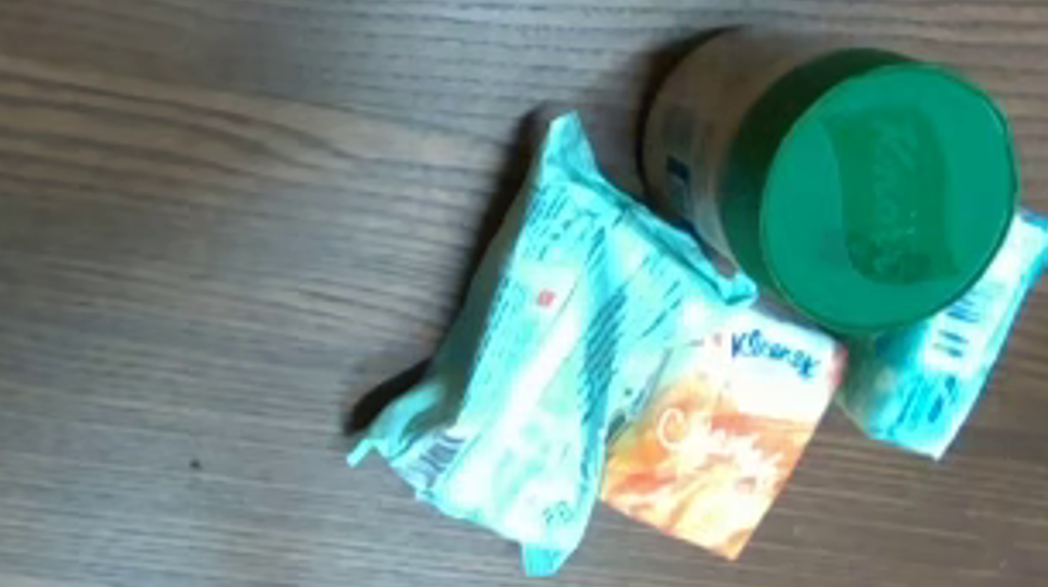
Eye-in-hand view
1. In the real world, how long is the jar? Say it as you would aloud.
Ten centimetres.
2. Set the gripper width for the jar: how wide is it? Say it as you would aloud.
Six centimetres.
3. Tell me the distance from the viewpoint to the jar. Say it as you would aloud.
Twenty-six centimetres.
